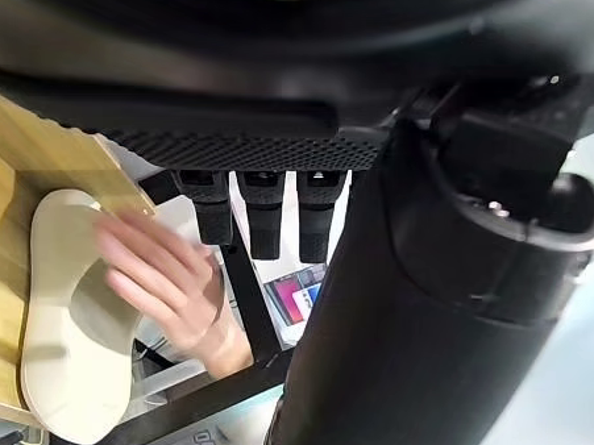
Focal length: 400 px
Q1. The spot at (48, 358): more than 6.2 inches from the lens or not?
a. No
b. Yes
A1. b

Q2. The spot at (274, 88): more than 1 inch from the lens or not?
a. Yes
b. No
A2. a

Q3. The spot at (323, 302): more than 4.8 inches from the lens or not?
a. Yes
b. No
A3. b

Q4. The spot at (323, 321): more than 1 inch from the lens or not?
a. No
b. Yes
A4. b

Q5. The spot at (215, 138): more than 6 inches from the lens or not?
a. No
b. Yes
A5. a

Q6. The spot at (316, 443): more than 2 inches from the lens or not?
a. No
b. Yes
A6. b

